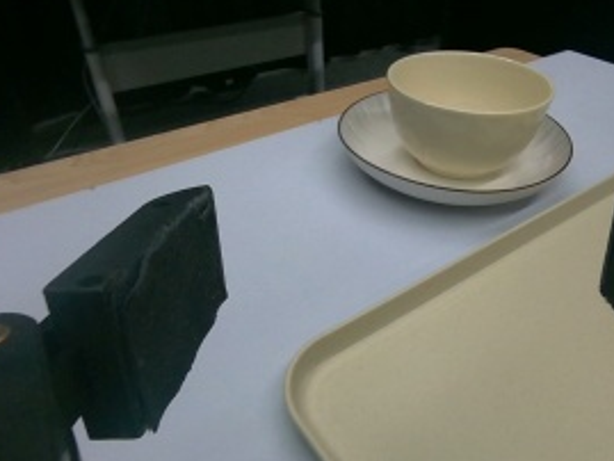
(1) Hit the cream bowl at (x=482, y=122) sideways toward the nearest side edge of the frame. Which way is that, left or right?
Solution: Right.
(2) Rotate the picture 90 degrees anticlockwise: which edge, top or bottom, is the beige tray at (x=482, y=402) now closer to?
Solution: Top.
